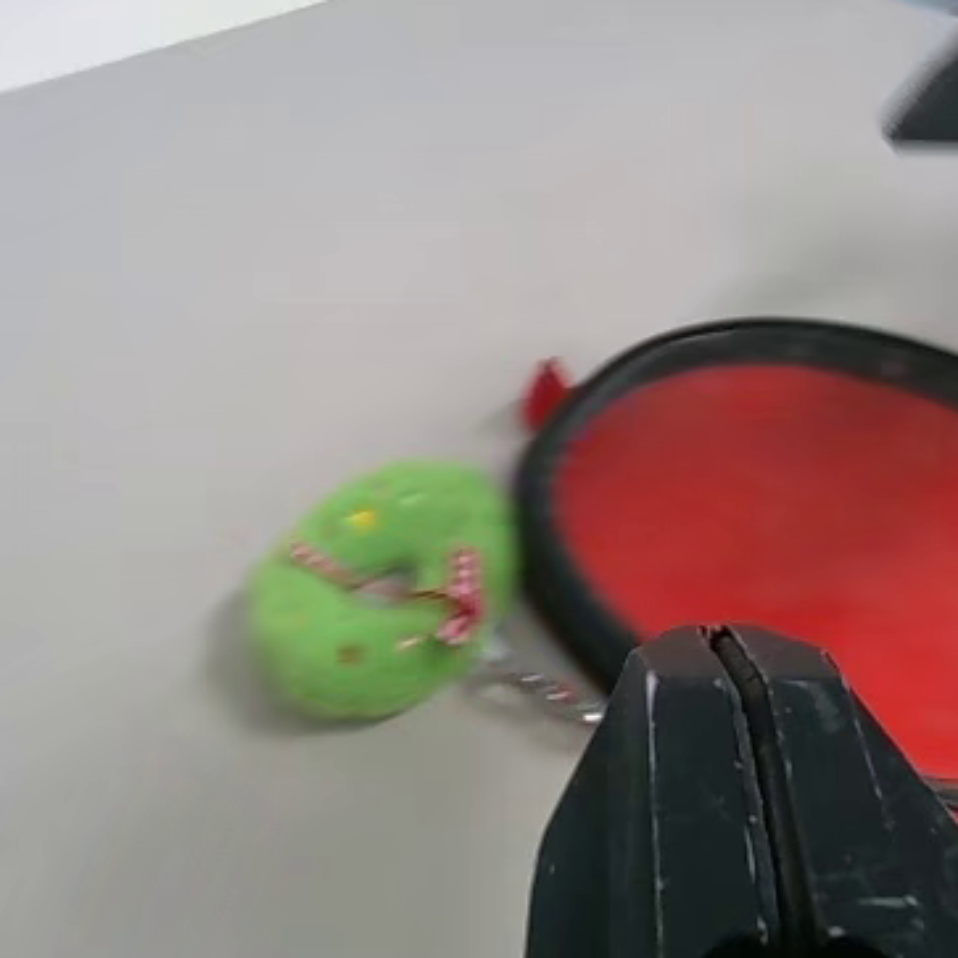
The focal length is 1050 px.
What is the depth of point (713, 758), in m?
0.070
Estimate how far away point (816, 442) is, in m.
0.306
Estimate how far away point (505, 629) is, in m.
0.248
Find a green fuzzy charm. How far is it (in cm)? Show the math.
Pixel: (378, 600)
Opposite edges: (264, 669), (508, 512)
Apparent span = sqrt((508 - 264)^2 + (669 - 512)^2) = 290 px
True span: about 6.8 cm
Depth = focal length * true span / apparent span = 1050 * 6.8 / 290 = 24.6 cm
